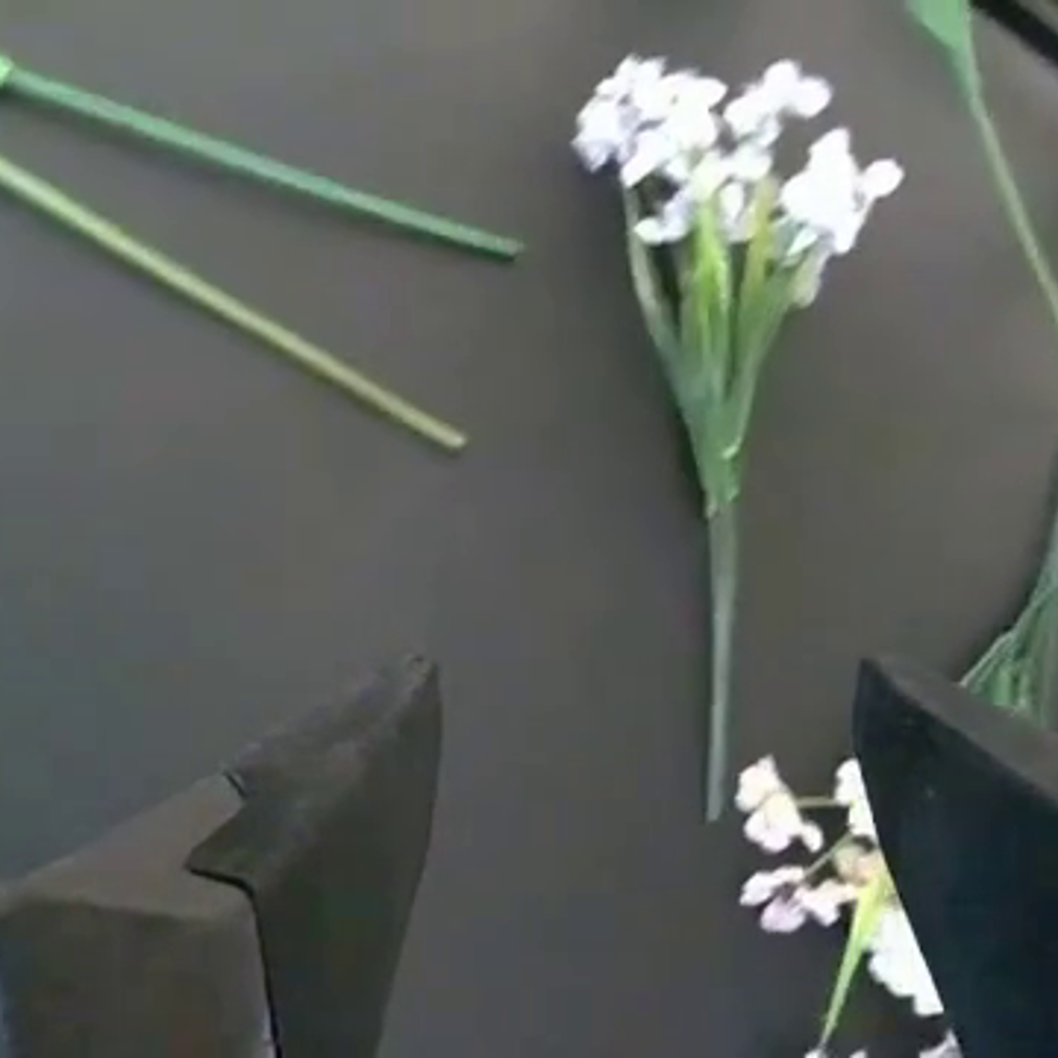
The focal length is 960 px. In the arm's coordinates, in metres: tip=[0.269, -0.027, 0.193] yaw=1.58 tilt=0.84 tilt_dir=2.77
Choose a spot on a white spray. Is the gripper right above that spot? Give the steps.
White spray: pixel (730, 177)
Where the gripper would land: (351, 859)
Gap right in the image ≈ 0.128 m
Gap up in the image ≈ 0.275 m
Image right, in the arm's axes = (cos(yaw), sin(yaw)) = (cos(1.58), sin(1.58)) = (-0.009, 1.000)
Image up, in the arm's axes = (-sin(yaw), cos(yaw)) = (-1.000, -0.009)
Move = gap right · image right + gap up · image up = 0.128 · (-0.009, 1.000) + 0.275 · (-1.000, -0.009) = (-0.276, 0.126) m
New position = tip + move = (0.269, -0.027) + (-0.276, 0.126) = (-0.007, 0.099) m
Length of the move = √((-0.276)² + 0.126²) = 0.303 m
Lined up (within 0.02 m)? 0.303 ≥ 0.02, so no
